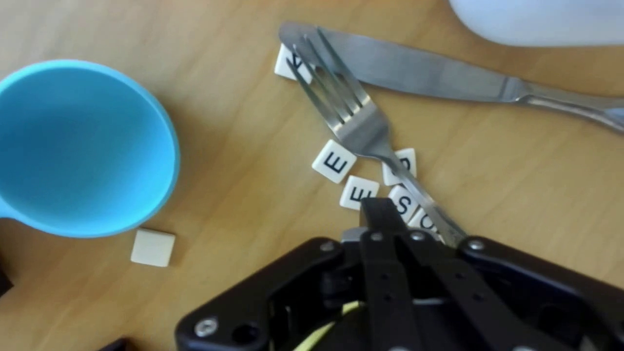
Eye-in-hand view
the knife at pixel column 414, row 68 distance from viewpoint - 18.5 centimetres
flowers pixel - not in frame
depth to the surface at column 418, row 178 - 20.8 centimetres
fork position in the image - column 365, row 127
